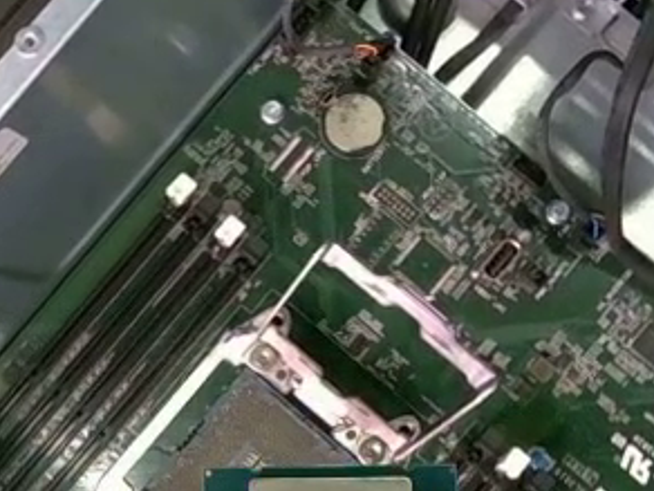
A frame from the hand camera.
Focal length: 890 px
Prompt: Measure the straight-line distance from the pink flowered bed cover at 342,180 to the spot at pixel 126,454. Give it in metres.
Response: This photo doesn't show any pink flowered bed cover.

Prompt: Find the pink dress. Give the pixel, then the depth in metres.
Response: I don't see any pink dress in this image.

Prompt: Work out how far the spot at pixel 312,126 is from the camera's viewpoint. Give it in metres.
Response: Roughly 0.300 m from the viewpoint.

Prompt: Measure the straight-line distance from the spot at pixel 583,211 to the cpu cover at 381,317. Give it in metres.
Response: 0.074 m

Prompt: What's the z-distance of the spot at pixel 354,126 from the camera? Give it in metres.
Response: About 0.297 m.

